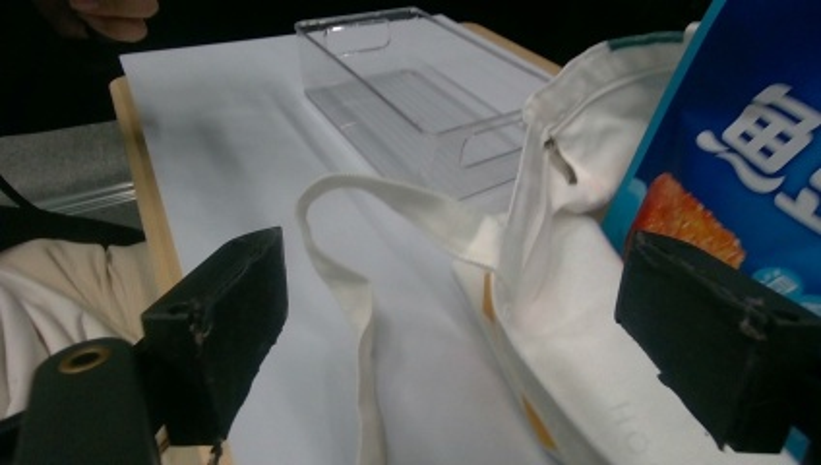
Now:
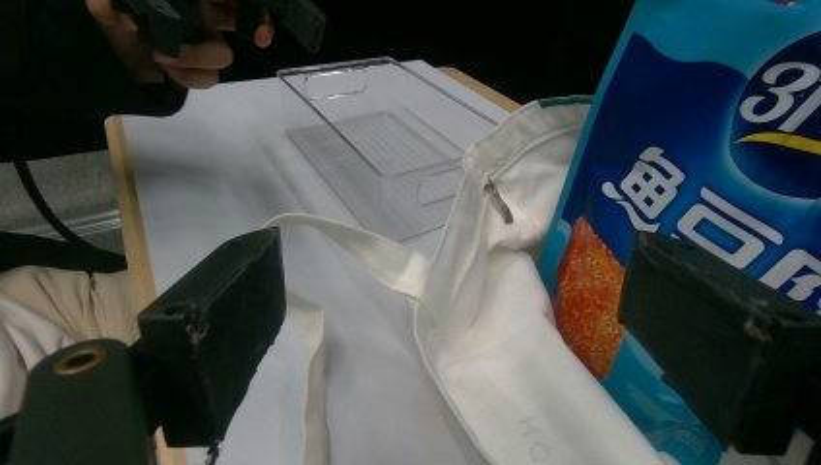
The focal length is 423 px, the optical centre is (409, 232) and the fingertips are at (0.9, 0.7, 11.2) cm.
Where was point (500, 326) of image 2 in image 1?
[574, 299]
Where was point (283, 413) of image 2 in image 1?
[330, 398]
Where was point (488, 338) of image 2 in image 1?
[561, 312]
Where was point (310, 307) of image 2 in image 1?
[357, 280]
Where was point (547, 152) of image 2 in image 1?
[612, 103]
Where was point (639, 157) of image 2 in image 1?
[754, 100]
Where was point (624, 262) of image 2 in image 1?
[731, 224]
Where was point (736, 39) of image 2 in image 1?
out of view
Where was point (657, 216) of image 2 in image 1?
[780, 168]
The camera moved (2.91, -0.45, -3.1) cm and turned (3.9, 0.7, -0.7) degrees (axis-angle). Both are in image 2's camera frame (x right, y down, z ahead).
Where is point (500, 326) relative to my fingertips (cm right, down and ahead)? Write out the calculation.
In image 1: (574, 299)
Lens distortion: small
With the camera's turn undone = (574, 299) rotated by (-3.9, -0.7, 0.7) degrees = (569, 331)
Shift in x = 569 - 500 = 69 px
Pixels from centre = 569 - 409 = 160 px
Depth = (focal length * move right - pixels from centre * move ahead) / shift = (423 * 2.91 - 160 * (-3.1)) / 69 = (1230.93 - (-496)) / 69 = 1726.93 / 69 = 25.0 cm
Right of the camera = (x - centre x) * depth / focal length = (500 - 409) * 25.0 / 423 = 5.4 cm
Down from the camera = (y - centre y) * depth / focal length = (326 - 232) * 25.0 / 423 = 5.6 cm
Offset = (right, down, depth) - fingertips = (5.4, 5.6, 25.0) - (0.9, 0.7, 11.2) = (4.5, 4.9, 13.8) cm
Between the fingers? no
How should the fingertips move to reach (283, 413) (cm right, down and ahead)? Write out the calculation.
In image 1: (330, 398)
Lens distortion: small
With the camera's turn undone = (330, 398) rotated by (-3.9, -0.7, 0.7) degrees = (320, 432)
Shift in x = 320 - 283 = 37 px
Pixels from centre = 320 - 409 = -89 px
Depth = (focal length * move right - pixels from centre * move ahead) / shift = (423 * 2.91 - (-89) * (-3.1)) / 37 = (1230.93 - 275.9) / 37 = 955.03 / 37 = 25.8 cm
Right of the camera ≈ -7.8 cm
Down from the camera ≈ 11.2 cm
Offset = (right, down, depth) - fingertips = (-7.8, 11.2, 25.8) - (0.9, 0.7, 11.2) = (-8.7, 10.5, 14.6) cm
Between the fingers? no
